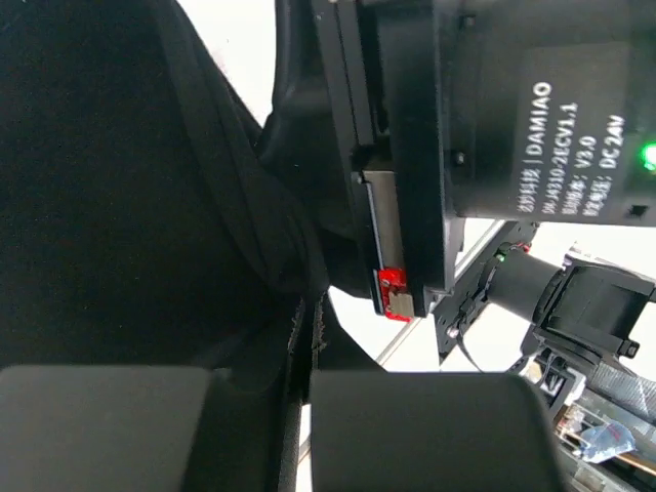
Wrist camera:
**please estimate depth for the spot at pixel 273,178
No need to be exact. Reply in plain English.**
I'd estimate 144 mm.

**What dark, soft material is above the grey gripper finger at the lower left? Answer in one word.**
Fabric

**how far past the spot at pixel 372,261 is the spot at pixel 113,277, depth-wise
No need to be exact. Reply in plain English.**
40 mm, approximately.

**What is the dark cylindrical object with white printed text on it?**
It looks like a motor from a robot arm.

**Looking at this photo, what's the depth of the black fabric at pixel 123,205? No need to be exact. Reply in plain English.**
That's 145 mm.

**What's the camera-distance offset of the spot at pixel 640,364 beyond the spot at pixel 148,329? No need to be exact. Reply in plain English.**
That's about 140 mm.

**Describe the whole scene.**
A large piece of black cloth fills the left side of the view, with dark gripper fingers along the bottom edge. On the right are black robot arm parts, including a labelled motor housing, in front of a bright white background. Some clutter, including something clear and bluish, is visible in the lower right corner.

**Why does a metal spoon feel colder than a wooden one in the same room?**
Metal conducts heat away from your hand faster than wood does.

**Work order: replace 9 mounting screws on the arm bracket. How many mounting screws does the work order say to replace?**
9 mounting screws

